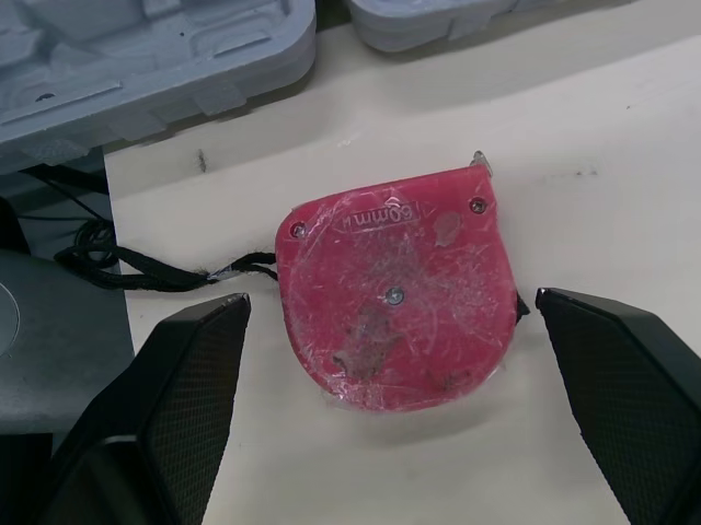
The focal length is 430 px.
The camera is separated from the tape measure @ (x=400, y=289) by 102 mm.
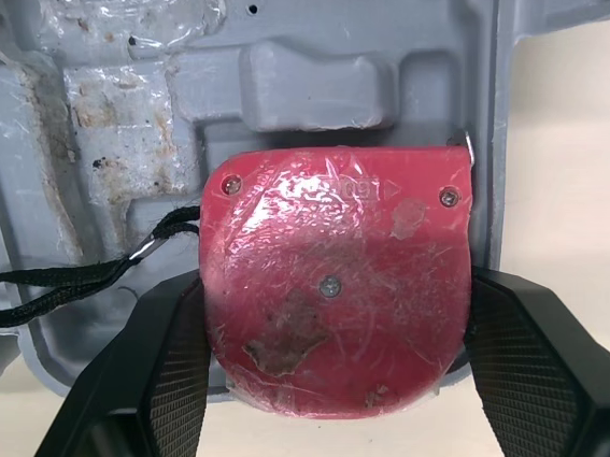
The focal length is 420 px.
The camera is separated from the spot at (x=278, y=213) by 88 mm.
